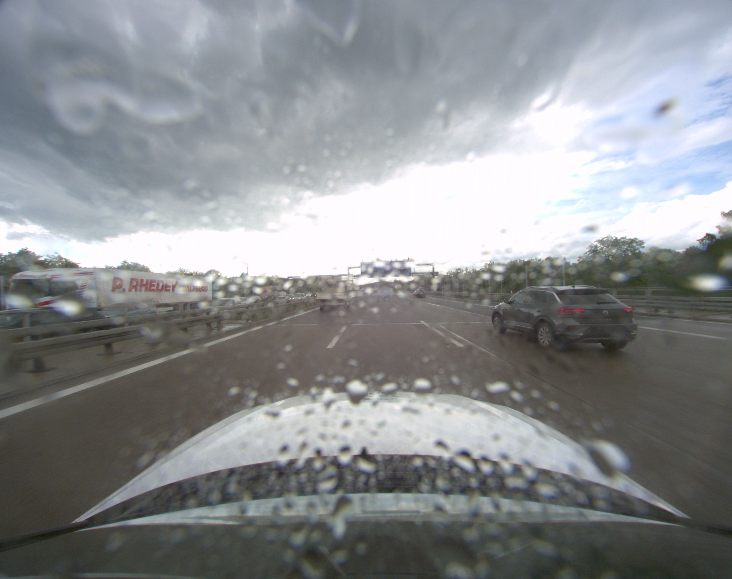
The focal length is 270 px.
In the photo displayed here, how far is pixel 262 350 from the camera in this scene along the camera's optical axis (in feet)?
23.0

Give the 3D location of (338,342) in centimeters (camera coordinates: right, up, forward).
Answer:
(-91, -151, 767)

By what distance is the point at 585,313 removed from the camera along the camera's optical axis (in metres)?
5.36

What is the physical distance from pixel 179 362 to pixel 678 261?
11122 centimetres

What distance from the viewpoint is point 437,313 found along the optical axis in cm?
1683

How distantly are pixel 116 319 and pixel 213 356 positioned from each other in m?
2.69

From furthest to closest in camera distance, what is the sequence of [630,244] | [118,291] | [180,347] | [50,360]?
1. [630,244]
2. [118,291]
3. [180,347]
4. [50,360]

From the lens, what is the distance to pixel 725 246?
3687 centimetres

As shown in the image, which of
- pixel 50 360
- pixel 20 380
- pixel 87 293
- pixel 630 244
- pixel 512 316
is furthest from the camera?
pixel 630 244

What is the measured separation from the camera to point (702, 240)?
39.3 m

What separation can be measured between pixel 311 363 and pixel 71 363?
495 centimetres

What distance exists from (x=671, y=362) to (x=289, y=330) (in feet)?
33.5

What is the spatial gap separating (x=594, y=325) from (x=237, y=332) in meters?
10.5

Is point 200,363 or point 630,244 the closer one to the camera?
point 200,363

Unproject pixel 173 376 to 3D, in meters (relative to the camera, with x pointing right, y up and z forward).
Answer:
(-3.52, -1.56, 4.87)

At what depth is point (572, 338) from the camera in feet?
18.8

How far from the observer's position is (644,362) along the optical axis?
5069mm

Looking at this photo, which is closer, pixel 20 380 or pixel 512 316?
pixel 20 380

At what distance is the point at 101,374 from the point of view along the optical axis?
5010 mm

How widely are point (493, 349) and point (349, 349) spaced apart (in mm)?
3515

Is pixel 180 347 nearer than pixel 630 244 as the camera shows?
Yes

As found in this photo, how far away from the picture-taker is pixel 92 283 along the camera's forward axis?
62.0ft

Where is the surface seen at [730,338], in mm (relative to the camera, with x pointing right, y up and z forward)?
(9859, -1369, 7520)
